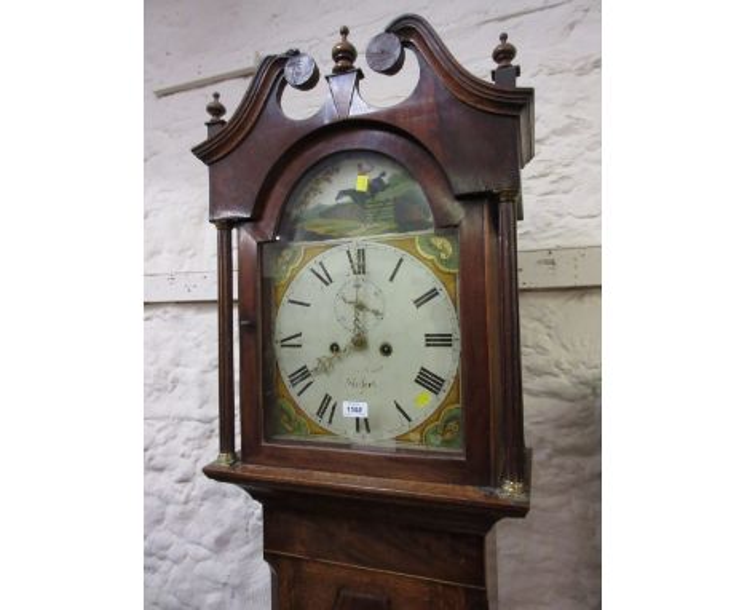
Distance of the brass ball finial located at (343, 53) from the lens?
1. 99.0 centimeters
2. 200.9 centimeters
1. 99.0 centimeters

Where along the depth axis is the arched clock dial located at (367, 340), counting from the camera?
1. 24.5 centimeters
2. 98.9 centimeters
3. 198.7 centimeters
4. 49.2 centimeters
2. 98.9 centimeters

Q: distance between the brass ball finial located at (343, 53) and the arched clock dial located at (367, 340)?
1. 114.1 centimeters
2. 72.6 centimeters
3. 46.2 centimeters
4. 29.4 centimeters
3. 46.2 centimeters

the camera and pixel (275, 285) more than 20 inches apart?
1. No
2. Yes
2. Yes

